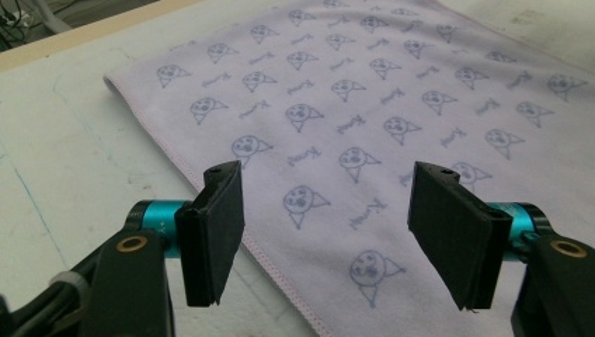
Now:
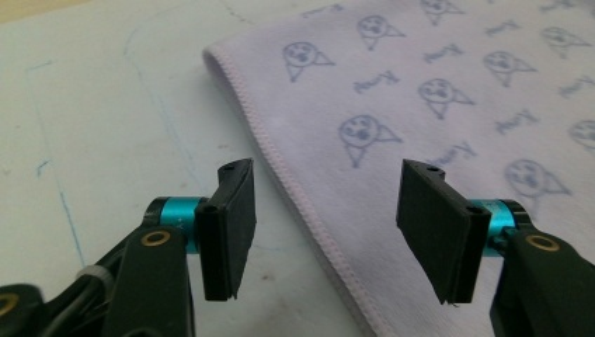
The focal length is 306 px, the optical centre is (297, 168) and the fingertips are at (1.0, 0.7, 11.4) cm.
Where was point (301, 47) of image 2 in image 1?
[169, 68]
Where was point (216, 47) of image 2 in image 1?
[111, 73]
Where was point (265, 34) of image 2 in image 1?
[146, 64]
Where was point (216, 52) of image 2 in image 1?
[111, 77]
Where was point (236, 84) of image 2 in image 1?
[124, 93]
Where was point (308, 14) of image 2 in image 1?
[173, 49]
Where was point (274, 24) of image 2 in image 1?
[152, 58]
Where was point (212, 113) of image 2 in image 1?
[114, 114]
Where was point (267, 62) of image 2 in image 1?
[145, 78]
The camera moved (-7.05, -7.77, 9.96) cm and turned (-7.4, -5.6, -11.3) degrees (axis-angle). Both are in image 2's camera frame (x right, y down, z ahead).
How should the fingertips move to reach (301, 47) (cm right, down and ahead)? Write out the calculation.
Same point in image 1: (169, 68)
Lens distortion: small
Without the rotation = (169, 68) rotated by (7.4, 5.6, 11.3) degrees = (223, 5)
Parallax in x = 223 - 301 = -78 px
Pixels from centre = 223 - 297 = -74 px
Depth = (focal length · move right - pixels from centre · move ahead) / parallax = (306 · (-7.05) - (-74) · 9.96) / (-78) = (-2157.3 - (-737.04)) / (-78) = -1420.26 / (-78) = 18.2 cm
Right of the camera = (x - centre x) · depth / focal length = (301 - 297) · 18.2 / 306 = 0.2 cm
Down from the camera = (y - centre y) · depth / focal length = (47 - 168) · 18.2 / 306 = -7.2 cm
From the fingertips = (right, down, depth) - fingertips = (0.2, -7.2, 18.2) - (1.0, 0.7, 11.4) = (-0.8, -7.9, 6.8) cm
Is that point where the fingertips would close? no
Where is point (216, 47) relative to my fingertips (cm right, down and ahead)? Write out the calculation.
Same point in image 1: (111, 73)
Lens distortion: small
Without the rotation = (111, 73) rotated by (7.4, 5.6, 11.3) degrees = (166, 1)
Parallax in x = 166 - 216 = -50 px
Pixels from centre = 166 - 297 = -131 px
Depth = (focal length · move right - pixels from centre · move ahead) / parallax = (306 · (-7.05) - (-131) · 9.96) / (-50) = (-2157.3 - (-1304.76)) / (-50) = -852.54 / (-50) = 17.1 cm
Right of the camera = (x - centre x) · depth / focal length = (216 - 297) · 17.1 / 306 = -4.5 cm
Down from the camera = (y - centre y) · depth / focal length = (47 - 168) · 17.1 / 306 = -6.8 cm
From the fingertips = (right, down, depth) - fingertips = (-4.5, -6.8, 17.1) - (1.0, 0.7, 11.4) = (-5.5, -7.5, 5.7) cm
Is that point where the fingertips would close? no
